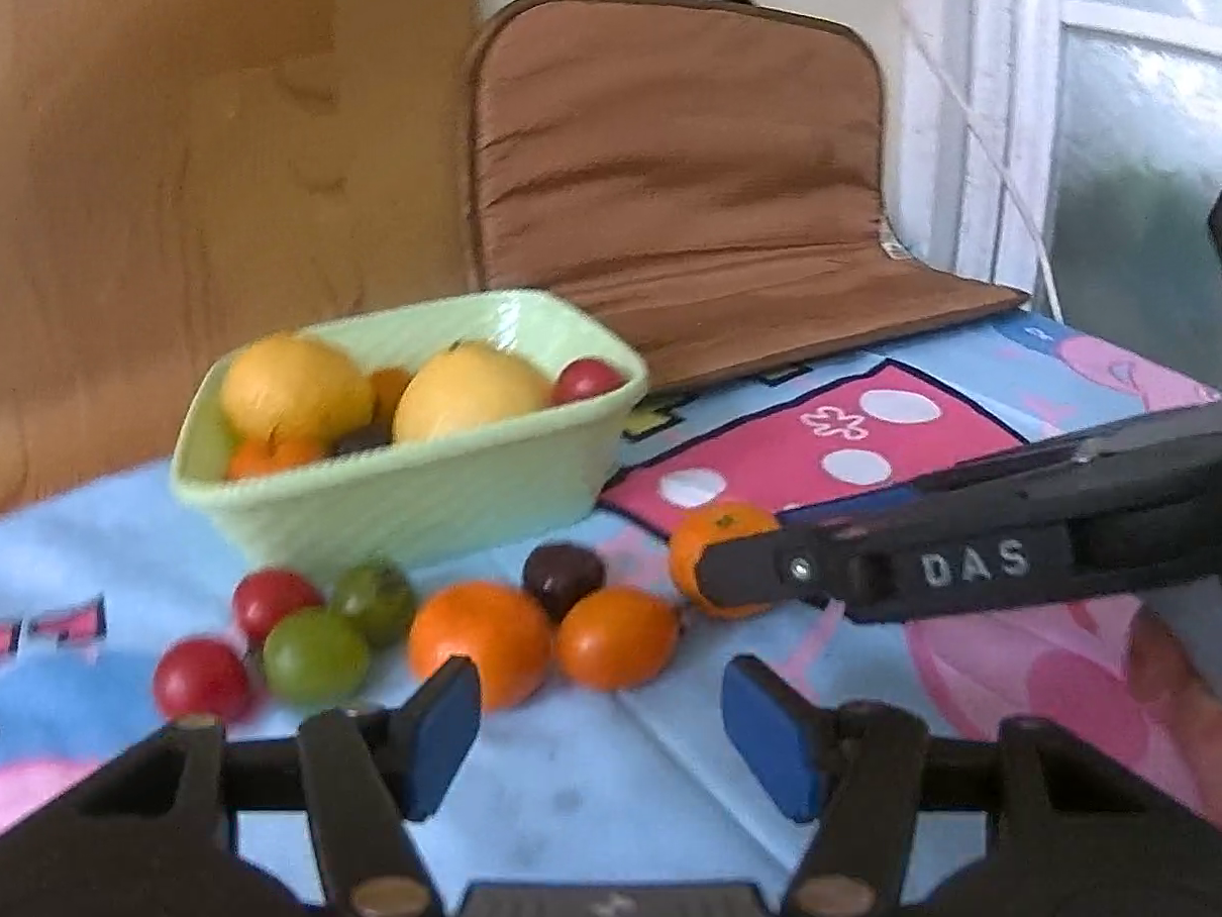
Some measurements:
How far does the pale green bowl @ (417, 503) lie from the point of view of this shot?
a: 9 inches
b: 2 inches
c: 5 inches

a: 9 inches

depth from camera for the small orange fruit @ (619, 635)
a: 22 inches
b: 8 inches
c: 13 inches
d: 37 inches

b: 8 inches

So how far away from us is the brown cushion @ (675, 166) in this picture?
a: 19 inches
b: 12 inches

a: 19 inches

